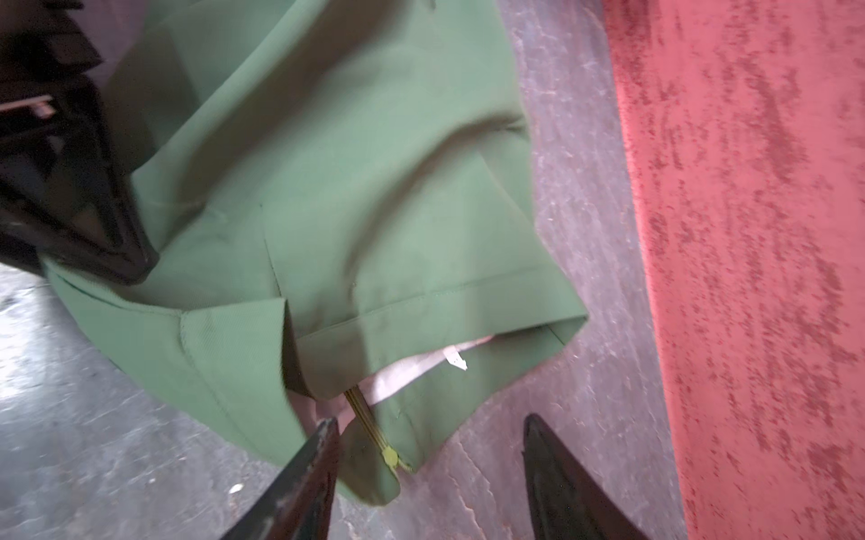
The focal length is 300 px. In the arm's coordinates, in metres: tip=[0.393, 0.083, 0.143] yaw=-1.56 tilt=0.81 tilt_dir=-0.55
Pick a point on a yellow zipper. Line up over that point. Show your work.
Yellow zipper: at (375, 430)
Where the gripper would land: (343, 383)
Gap right in the picture ≈ 0.028 m
Gap up in the picture ≈ -0.032 m
Picture right, in the arm's axes = (cos(yaw), sin(yaw)) = (cos(-1.56), sin(-1.56)) = (0.011, -1.000)
Picture up, in the arm's axes = (-sin(yaw), cos(yaw)) = (1.000, 0.011)
Move = gap right × picture right + gap up × picture up = 0.028 × (0.011, -1.000) + (-0.032) × (1.000, 0.011) = (-0.032, -0.028) m
Target = tip + move = (0.393, 0.083) + (-0.032, -0.028) = (0.361, 0.055) m
Distance to move = √((-0.032)² + (-0.028)²) = 0.043 m
Already lined up (within 0.02 m)? 0.043 ≥ 0.02, so no
